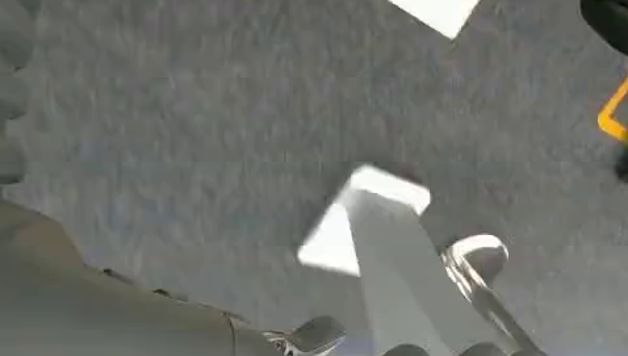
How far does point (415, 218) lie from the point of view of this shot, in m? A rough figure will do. about 1.45 meters
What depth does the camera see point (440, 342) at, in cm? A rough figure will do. about 109 centimeters
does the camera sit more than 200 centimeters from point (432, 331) no
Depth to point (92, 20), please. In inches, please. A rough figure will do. about 38 inches
